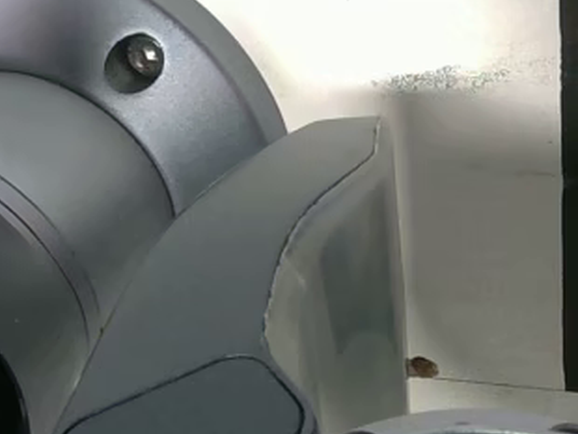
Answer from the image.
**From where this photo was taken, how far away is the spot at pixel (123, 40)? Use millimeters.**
159 millimeters.

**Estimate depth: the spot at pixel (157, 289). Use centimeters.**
8.7 centimeters.

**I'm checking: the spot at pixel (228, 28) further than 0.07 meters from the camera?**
Yes.

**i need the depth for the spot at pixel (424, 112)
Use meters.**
0.161 meters.

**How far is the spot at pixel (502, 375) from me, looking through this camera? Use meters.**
0.197 meters.

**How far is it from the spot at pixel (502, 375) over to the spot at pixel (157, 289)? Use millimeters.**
137 millimeters.

